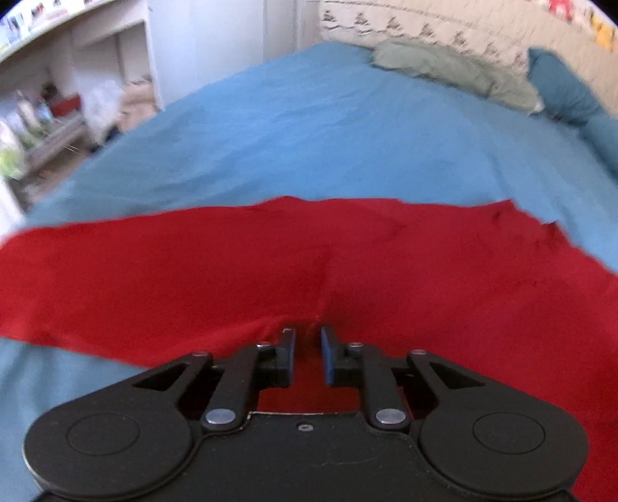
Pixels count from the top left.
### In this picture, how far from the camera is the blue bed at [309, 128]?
366 millimetres.

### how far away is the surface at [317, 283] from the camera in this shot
191 millimetres.

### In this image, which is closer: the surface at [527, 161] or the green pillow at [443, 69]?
The surface at [527, 161].

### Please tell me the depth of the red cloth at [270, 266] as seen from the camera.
198 millimetres.

